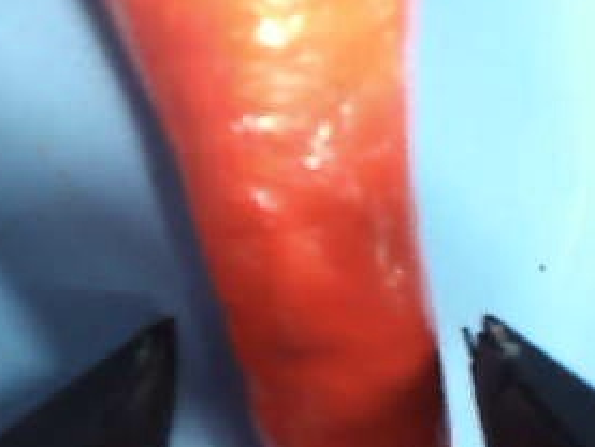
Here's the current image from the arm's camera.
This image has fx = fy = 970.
Looking through the camera, the point at (233, 426) is about 15.8 cm away.
The z-distance from the camera to the stubby red-orange toy carrot at (288, 175) is 12.4 cm.
Between the point at (138, 183) and the point at (376, 267), the greater distance from the camera belongs to the point at (138, 183).
The depth of the point at (284, 41) is 11.9 cm.
The distance between the lens and the point at (361, 362) is 13.2 cm.
The point at (230, 112) appears at a camera distance of 12.3 cm.
